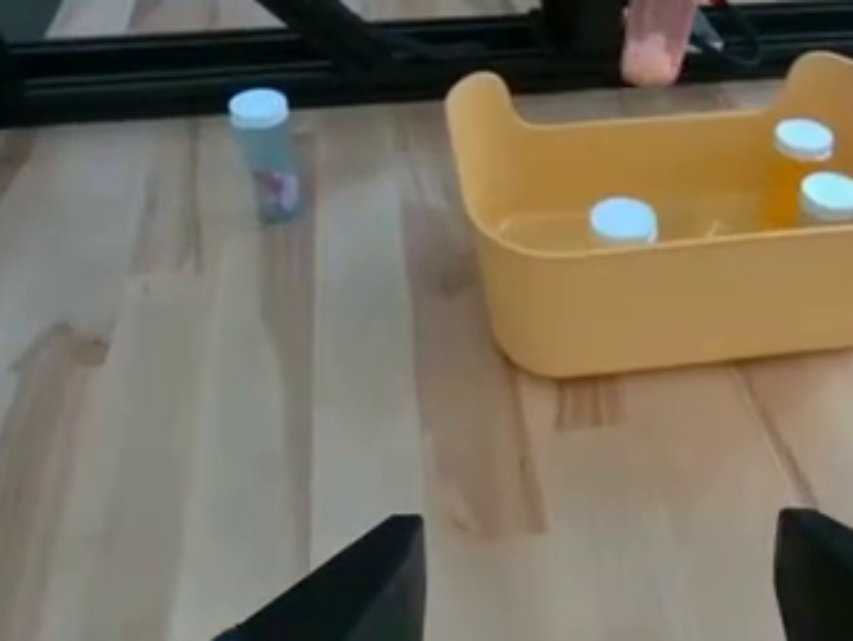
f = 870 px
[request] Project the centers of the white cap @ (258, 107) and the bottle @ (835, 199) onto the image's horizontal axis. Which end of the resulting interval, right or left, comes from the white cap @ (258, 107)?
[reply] left
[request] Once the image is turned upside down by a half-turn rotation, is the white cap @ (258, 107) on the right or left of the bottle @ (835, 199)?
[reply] right
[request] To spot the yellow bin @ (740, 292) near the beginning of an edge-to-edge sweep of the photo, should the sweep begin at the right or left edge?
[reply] right
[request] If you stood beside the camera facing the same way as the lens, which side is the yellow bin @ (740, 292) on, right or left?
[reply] right
